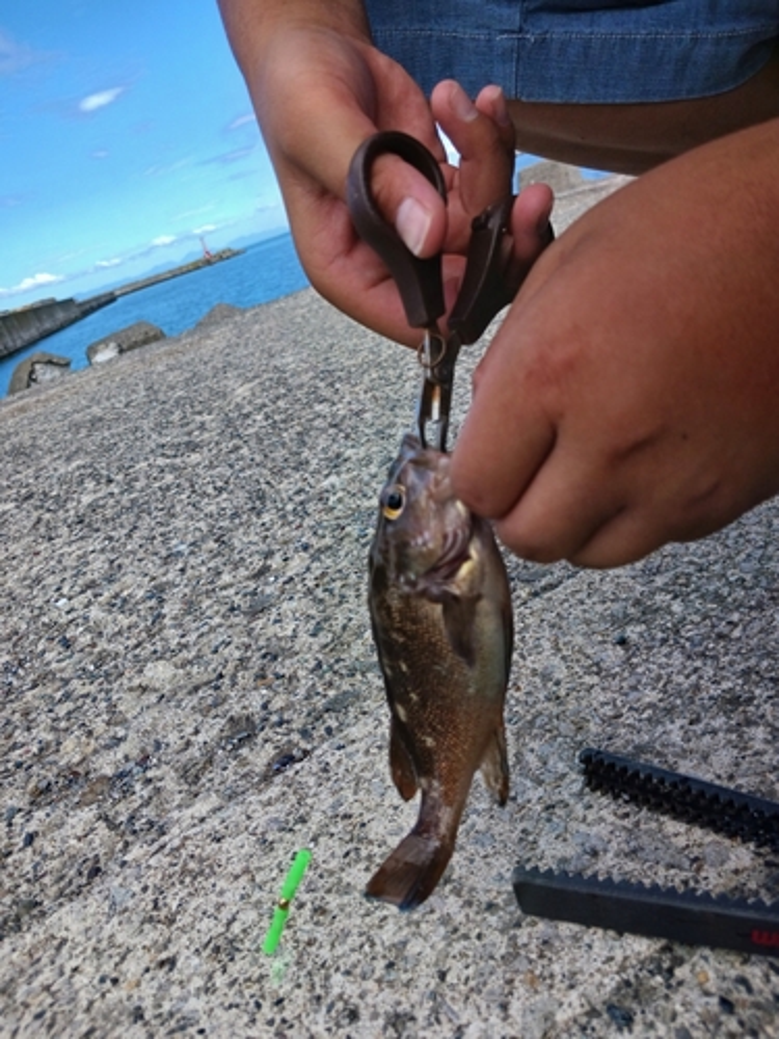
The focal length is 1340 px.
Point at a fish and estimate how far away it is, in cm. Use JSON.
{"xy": [437, 659], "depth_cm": 47.8}
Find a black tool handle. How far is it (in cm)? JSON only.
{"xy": [387, 237], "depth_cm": 47.2}
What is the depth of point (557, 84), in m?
0.71
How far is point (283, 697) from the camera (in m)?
0.67
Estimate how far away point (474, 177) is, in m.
0.54
